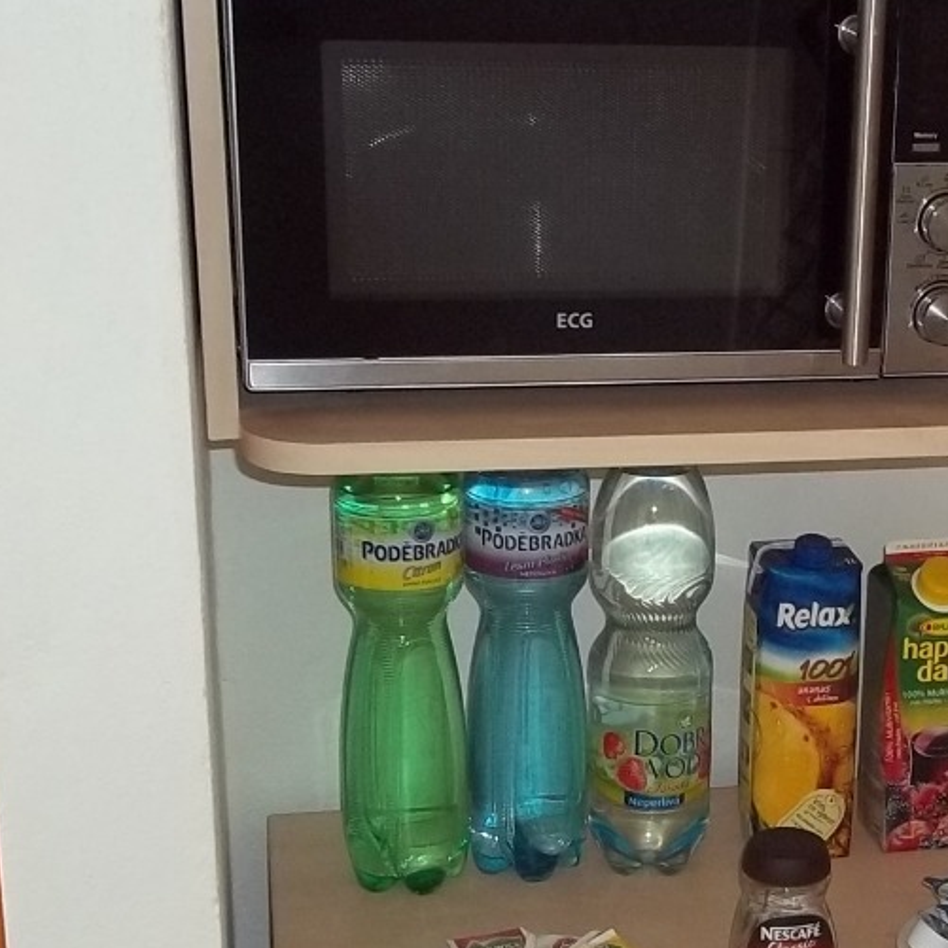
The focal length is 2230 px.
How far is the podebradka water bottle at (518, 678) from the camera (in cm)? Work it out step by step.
Endpoints: (525, 474), (525, 878)
Actual span ≈ 28.5 cm
Span in pixels = 878 - 474 = 404 px
Distance = focal length × actual span / span in pixels = 2230 × 28.5 / 404 = 157.3 cm
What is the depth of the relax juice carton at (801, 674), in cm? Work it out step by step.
Endpoints: (807, 533), (797, 827)
Actual span ≈ 21.7 cm
Span in pixels = √((807 - 797)² + (827 - 533)²) = 294 px
Distance = focal length × actual span / span in pixels = 2230 × 21.7 / 294 = 164.6 cm
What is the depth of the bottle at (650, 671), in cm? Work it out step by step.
Endpoints: (653, 469), (645, 871)
Actual span ≈ 28.7 cm
Span in pixels = √((653 - 645)² + (871 - 469)²) = 402 px
Distance = focal length × actual span / span in pixels = 2230 × 28.7 / 402 = 159.2 cm
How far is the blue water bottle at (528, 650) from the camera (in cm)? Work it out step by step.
Endpoints: (525, 473), (525, 879)
Actual span ≈ 28.6 cm
Span in pixels = 879 - 473 = 406 px
Distance = focal length × actual span / span in pixels = 2230 × 28.6 / 406 = 157.1 cm
